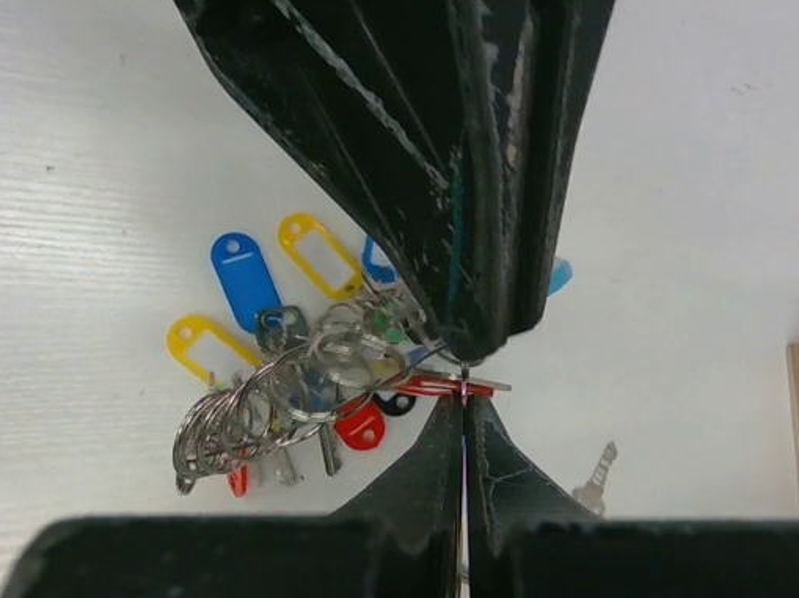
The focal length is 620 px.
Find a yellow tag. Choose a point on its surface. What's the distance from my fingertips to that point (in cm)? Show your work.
Where the fingertips would meet: pixel (466, 405), depth ≈ 14.9 cm
Yellow tag: pixel (308, 240), depth ≈ 29.5 cm
Ahead = object depth - fingertip depth = 29.5 - 14.9 = 14.6 cm
Right of the fingertips ≈ -7.8 cm
Down from the fingertips ≈ -6.3 cm
Total distance = sqrt(ahead^2 + right^2 + down^2) = sqrt(14.6^2 + (-7.8)^2 + (-6.3)^2) = 17.7 cm
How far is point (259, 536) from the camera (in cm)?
3.4
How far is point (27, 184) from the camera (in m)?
0.248
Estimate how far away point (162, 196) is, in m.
0.269
